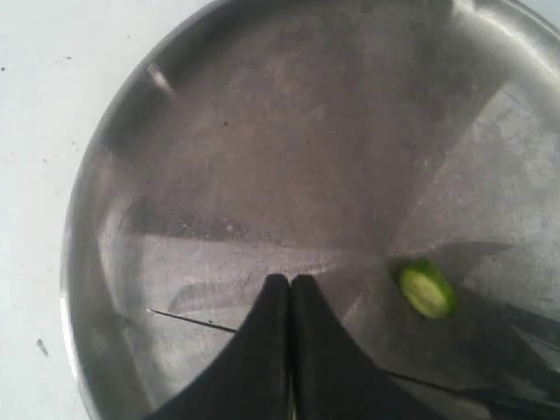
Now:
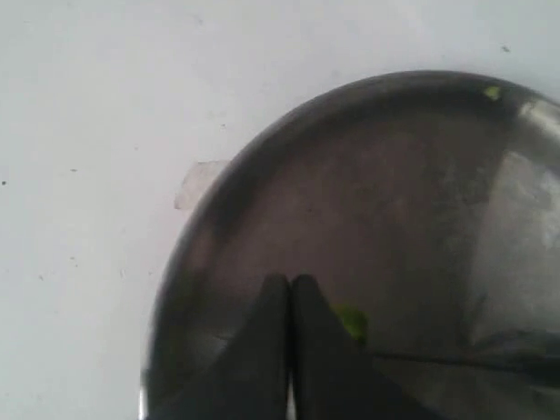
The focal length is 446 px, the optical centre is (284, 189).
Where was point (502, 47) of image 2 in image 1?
out of view
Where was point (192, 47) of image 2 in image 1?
out of view
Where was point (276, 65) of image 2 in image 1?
out of view
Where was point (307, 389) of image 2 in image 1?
on the gripper
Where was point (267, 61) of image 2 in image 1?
out of view
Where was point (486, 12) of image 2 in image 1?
out of view
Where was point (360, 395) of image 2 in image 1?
on the gripper
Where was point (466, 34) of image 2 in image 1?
out of view
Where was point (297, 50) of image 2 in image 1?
out of view
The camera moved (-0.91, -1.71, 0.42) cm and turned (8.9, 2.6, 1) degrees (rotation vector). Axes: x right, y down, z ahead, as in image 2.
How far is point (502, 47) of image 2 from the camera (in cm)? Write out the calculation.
Match in image 1: out of view, so can't triangulate
Estimated depth ≈ 25.1 cm
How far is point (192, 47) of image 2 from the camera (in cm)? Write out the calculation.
Match in image 1: out of view, so can't triangulate
Estimated depth ≈ 21.9 cm
